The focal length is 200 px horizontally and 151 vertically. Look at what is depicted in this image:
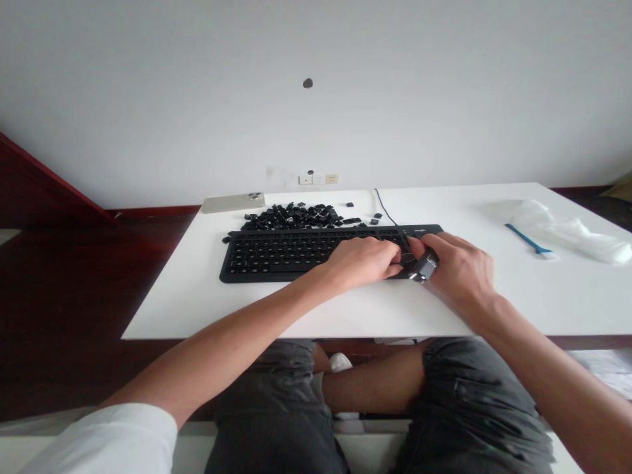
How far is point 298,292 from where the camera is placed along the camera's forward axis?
253 mm

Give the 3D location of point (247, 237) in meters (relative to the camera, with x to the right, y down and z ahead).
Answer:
(-0.141, 0.003, 0.408)

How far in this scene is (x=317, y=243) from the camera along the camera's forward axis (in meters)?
0.40

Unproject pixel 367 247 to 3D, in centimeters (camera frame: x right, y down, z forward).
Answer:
(7.1, 2.0, 29.0)

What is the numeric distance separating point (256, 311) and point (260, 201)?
37.9cm

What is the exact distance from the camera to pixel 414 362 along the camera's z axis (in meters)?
0.46

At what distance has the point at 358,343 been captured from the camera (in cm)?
93.6

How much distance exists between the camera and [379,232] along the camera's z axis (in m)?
0.42

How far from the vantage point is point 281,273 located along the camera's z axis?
1.152 feet

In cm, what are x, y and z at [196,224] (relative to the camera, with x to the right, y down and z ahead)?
(-28.5, -4.1, 46.2)

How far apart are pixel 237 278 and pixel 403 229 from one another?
1.114ft

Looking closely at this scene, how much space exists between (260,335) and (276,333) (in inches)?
0.88

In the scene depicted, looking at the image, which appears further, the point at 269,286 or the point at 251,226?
the point at 251,226

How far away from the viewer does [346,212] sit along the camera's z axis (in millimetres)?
490

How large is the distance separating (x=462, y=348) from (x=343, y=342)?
0.69m

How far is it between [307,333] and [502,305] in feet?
0.85

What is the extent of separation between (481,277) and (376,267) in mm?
143

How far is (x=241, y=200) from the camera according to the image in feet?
1.73

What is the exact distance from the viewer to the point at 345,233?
1.378 feet
